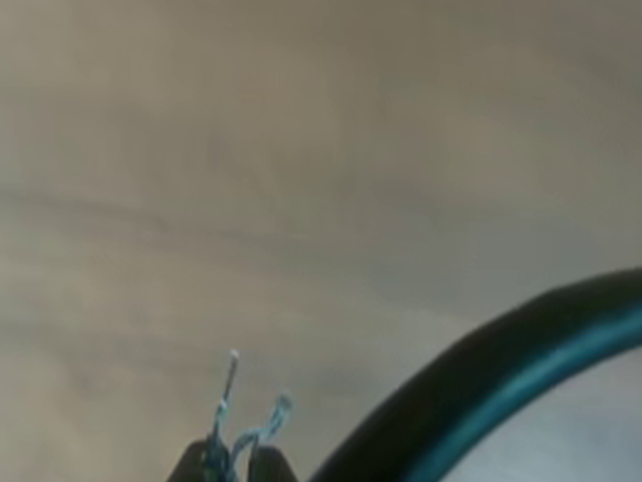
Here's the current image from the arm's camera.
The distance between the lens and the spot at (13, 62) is 10.8 in.
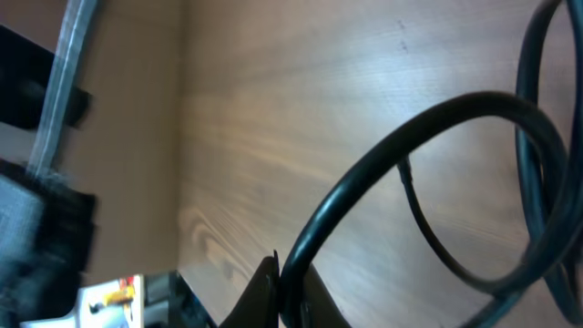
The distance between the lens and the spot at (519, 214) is 8.5 in.
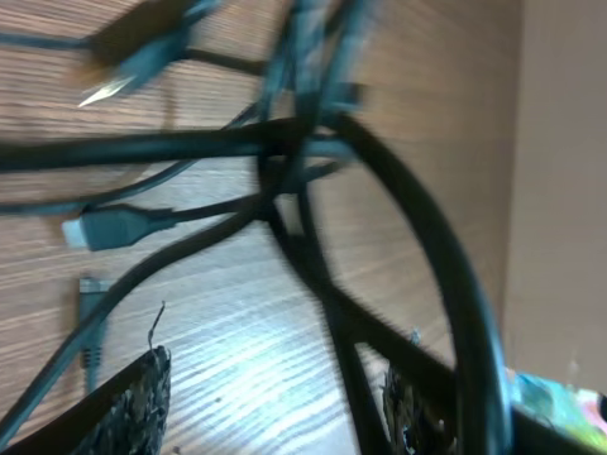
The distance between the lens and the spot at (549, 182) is 26.5 in.
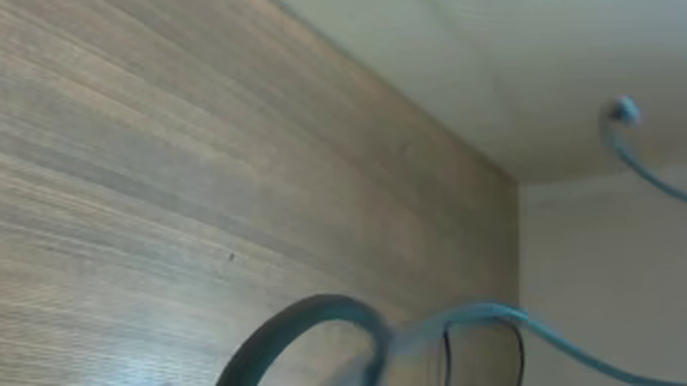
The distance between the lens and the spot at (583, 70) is 32.1 in.
